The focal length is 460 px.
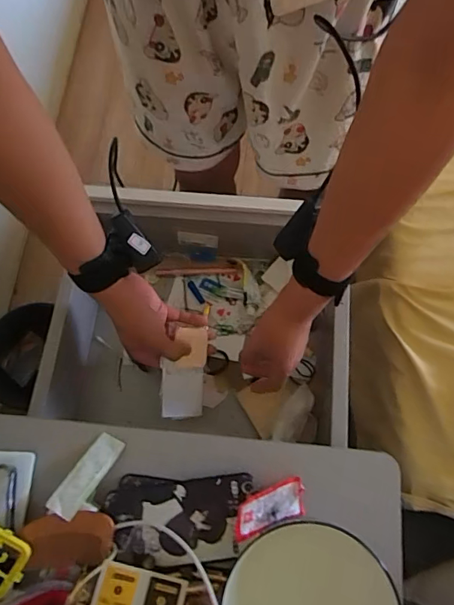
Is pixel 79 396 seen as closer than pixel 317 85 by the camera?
No

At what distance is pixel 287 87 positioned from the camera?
56.4 centimetres

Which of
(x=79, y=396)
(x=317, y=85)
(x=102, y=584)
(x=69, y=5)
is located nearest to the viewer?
(x=102, y=584)

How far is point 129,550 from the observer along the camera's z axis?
1.471ft

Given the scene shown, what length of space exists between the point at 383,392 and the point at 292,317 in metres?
0.360

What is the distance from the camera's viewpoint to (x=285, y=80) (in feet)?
1.828

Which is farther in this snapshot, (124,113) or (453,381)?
(124,113)

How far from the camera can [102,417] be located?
2.113 ft

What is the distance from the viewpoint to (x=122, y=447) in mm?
495

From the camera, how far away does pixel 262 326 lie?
0.518 m

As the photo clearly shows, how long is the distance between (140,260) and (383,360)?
0.487 metres

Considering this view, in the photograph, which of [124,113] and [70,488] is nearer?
[70,488]

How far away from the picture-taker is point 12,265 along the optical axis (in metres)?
1.332

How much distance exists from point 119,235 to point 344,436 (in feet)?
1.118

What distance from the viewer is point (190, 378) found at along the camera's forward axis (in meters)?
0.597

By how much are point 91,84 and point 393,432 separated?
144.6 centimetres

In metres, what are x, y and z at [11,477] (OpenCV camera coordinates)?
(-0.218, 0.177, 0.463)

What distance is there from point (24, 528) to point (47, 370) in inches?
7.01

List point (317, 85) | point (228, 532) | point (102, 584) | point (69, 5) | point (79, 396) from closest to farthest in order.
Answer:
1. point (102, 584)
2. point (228, 532)
3. point (317, 85)
4. point (79, 396)
5. point (69, 5)

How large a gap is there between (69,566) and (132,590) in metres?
0.082

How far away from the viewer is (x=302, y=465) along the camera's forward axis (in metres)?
0.497

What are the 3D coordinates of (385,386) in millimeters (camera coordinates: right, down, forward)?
(267, 141, 772)

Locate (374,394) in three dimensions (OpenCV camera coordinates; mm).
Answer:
(249, 155, 774)
